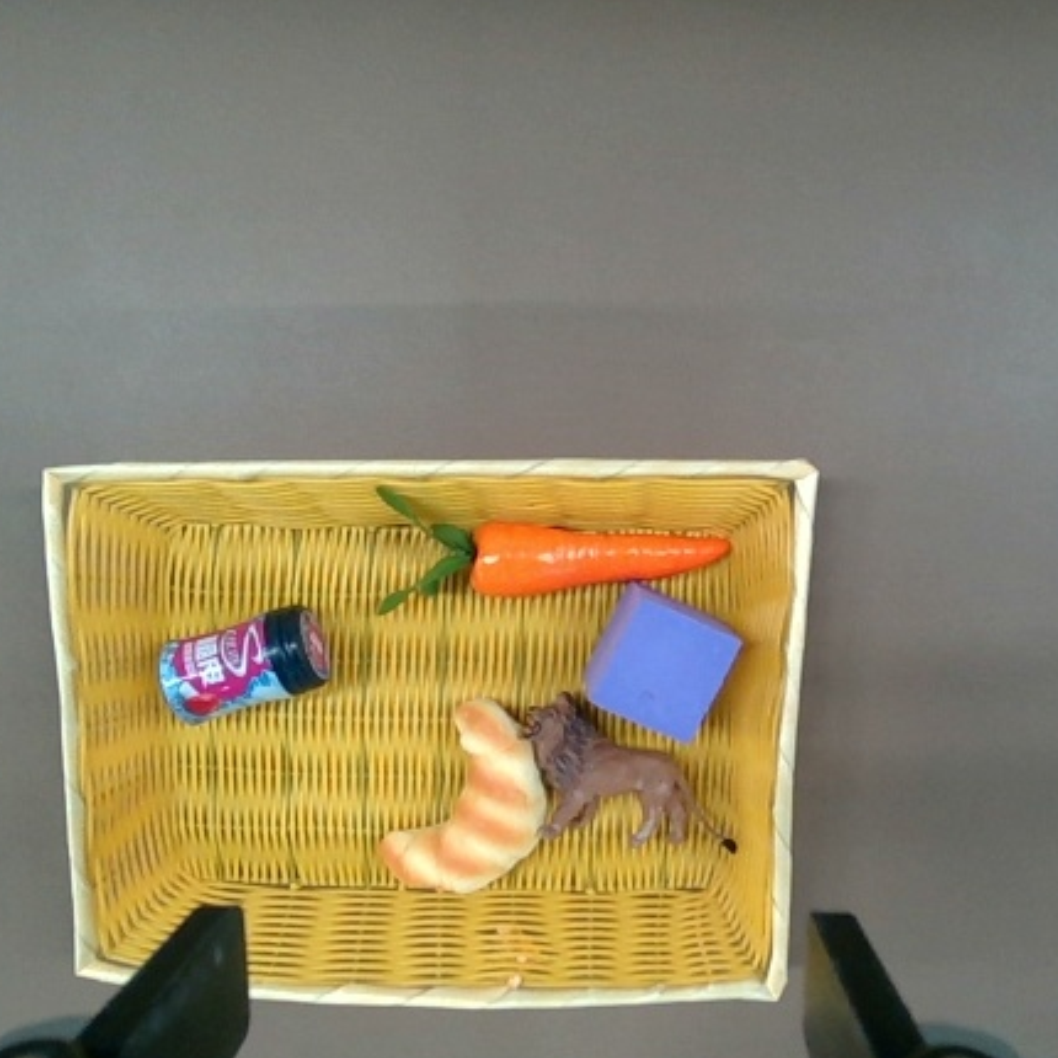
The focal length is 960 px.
Could a parallel gripper set to 24 cm close around the yellow basket? Write 1 for yes and 0 for no.
0
At what distance from the camera does the yellow basket appear (centimeters)?
Close to 56.3 cm.
Report the depth value at the purple block. Use centimeters.
Around 49.0 cm.
Along the viewing direction, how far away is the toy carrot (centimeters)?
I'd estimate 50.9 cm.
